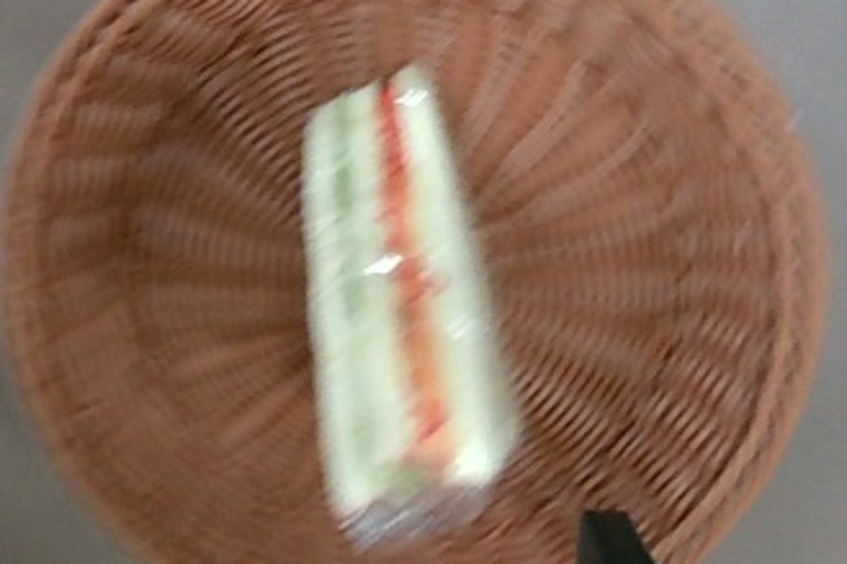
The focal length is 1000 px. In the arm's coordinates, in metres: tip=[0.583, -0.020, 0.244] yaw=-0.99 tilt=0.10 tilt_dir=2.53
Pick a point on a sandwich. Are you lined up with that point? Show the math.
Sandwich: pixel (405, 320)
Going straight down, the gripper lands at: (367, 273)
Offset right in the picture ~ 0.013 m
Offset up in the picture ~ -0.011 m
Picture right, in the arm's axes = (cos(yaw), sin(yaw)) = (cos(-0.99), sin(-0.99)) = (0.549, -0.836)
Picture up, in the arm's axes = (-sin(yaw), cos(yaw)) = (0.836, 0.549)
Move = offset right * picture right + offset up * picture up = 0.013 * (0.549, -0.836) + (-0.011) * (0.836, 0.549) = (-0.002, -0.017) m
Goal = tip + move = (0.583, -0.020) + (-0.002, -0.017) = (0.581, -0.037) m
Length of the move = sqrt((-0.002)**2 + (-0.017)**2) = 0.017 m
Lined up (within 0.02 m)? 0.017 < 0.02, so yes
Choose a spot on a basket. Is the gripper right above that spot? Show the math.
Basket: pixel (124, 163)
Going straight down, the gripper lands at: (367, 273)
Offset right in the picture ~ -0.100 m
Offset up in the picture ~ 0.023 m
Picture right, in the arm's axes = (cos(yaw), sin(yaw)) = (cos(-0.99), sin(-0.99)) = (0.549, -0.836)
Picture up, in the arm's axes = (-sin(yaw), cos(yaw)) = (0.836, 0.549)
Move = offset right * picture right + offset up * picture up = -0.100 * (0.549, -0.836) + 0.023 * (0.836, 0.549) = (-0.036, 0.096) m
Goal = tip + move = (0.583, -0.020) + (-0.036, 0.096) = (0.547, 0.076) m
Length of the move = sqrt((-0.036)**2 + 0.096**2) = 0.103 m
Lined up (within 0.02 m)? 0.103 >= 0.02, so no
